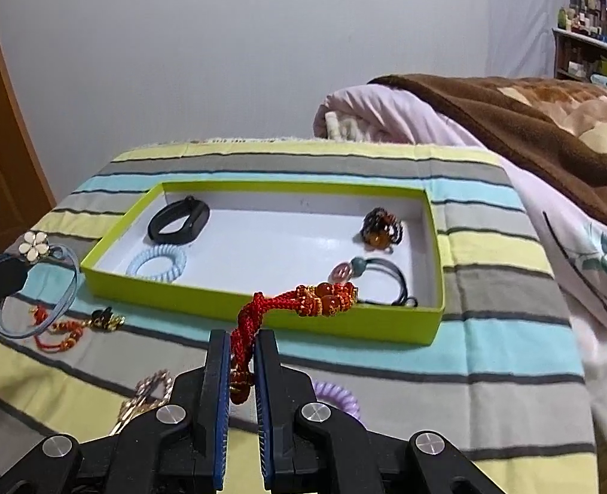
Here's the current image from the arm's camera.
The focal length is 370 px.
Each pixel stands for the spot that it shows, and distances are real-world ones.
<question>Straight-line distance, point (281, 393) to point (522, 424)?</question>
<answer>~18.3 centimetres</answer>
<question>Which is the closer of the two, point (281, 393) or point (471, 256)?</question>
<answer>point (281, 393)</answer>
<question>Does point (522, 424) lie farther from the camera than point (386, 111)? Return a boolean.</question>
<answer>false</answer>
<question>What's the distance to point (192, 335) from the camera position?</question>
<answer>~25.0 centimetres</answer>
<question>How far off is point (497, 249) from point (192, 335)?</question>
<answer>~26.5 centimetres</answer>
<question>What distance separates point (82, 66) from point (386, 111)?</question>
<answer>~109.5 centimetres</answer>
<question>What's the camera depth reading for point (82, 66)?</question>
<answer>~104.3 centimetres</answer>
